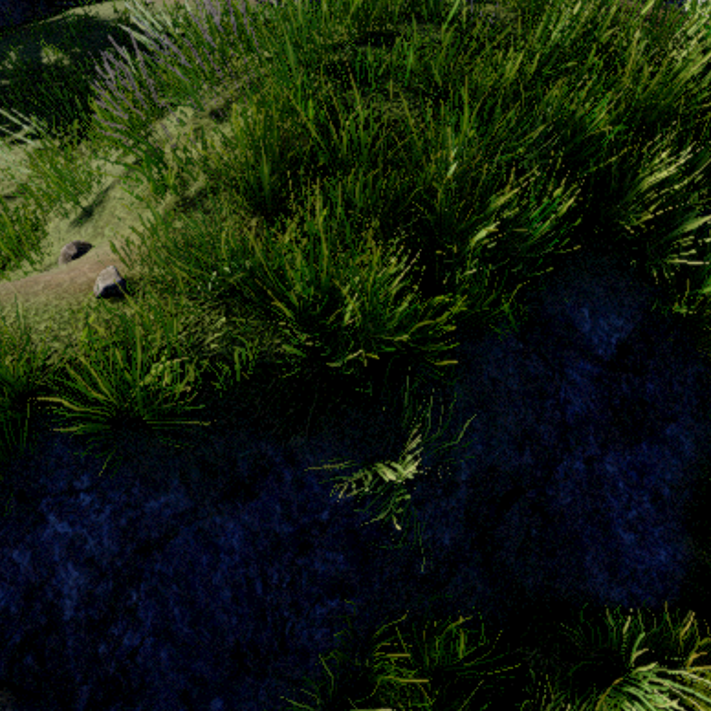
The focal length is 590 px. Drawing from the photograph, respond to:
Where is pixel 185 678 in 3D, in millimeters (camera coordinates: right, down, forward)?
(-1171, 2222, 4064)

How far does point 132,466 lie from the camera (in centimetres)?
383

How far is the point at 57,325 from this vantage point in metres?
4.04

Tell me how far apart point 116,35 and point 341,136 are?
11924 mm

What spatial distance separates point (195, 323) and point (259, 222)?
109 cm

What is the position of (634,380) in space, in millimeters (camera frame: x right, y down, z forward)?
(2388, 207, 5078)

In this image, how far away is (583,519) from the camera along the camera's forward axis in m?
4.72

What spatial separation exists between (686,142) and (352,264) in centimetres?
375

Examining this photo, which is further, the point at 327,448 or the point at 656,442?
the point at 656,442

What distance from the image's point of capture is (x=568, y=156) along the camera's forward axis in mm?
5460

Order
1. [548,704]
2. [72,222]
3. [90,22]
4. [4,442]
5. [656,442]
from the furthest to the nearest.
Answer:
[90,22] > [72,222] > [656,442] > [548,704] > [4,442]

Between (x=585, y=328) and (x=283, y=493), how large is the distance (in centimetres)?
289

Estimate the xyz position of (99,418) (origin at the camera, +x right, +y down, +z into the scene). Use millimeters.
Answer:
(-1607, 394, 3657)

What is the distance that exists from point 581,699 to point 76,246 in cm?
552

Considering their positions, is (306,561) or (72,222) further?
(72,222)

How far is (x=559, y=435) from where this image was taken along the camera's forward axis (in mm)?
4768

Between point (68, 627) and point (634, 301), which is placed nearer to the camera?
point (68, 627)

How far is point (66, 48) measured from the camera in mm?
13627

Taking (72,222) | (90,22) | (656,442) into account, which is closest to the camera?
(656,442)

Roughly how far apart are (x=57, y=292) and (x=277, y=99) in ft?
7.85

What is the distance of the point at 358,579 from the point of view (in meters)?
4.33

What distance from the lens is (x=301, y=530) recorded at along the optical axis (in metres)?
4.17

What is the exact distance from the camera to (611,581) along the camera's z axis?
4620mm
